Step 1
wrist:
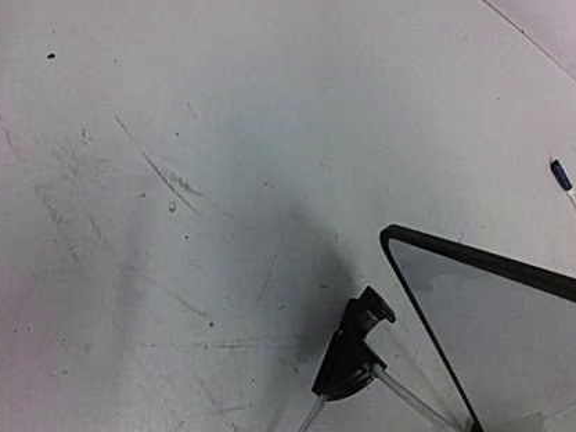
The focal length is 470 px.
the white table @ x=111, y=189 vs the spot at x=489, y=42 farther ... spot at x=489, y=42
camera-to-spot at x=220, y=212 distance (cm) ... 26
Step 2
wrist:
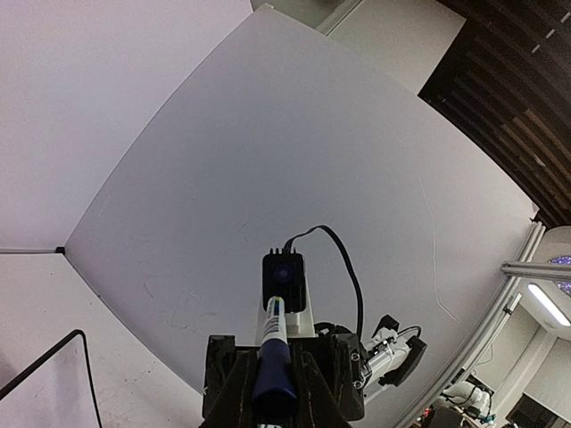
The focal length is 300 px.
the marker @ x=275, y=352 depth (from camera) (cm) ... 9
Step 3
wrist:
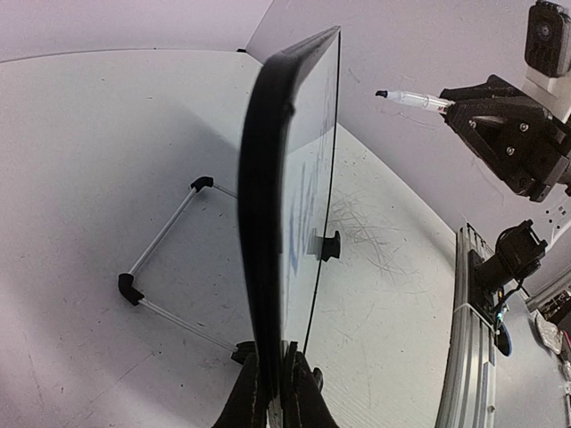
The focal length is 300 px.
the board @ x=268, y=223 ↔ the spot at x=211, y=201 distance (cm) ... 27
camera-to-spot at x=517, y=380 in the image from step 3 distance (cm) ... 36
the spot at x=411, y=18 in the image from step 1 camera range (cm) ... 43
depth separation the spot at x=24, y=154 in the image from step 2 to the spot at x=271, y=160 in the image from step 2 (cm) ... 27
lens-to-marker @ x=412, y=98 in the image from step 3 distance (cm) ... 17
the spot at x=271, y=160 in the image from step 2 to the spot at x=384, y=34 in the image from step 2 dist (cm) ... 116
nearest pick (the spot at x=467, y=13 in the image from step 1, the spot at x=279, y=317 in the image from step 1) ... spot at x=279, y=317 in the image from step 1
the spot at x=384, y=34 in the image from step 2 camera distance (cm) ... 135
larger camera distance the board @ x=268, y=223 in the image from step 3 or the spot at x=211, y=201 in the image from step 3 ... spot at x=211, y=201 in the image from step 3
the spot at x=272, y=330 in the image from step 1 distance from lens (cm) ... 26
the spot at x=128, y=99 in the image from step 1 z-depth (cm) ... 25
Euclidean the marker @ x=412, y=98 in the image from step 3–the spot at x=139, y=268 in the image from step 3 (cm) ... 23
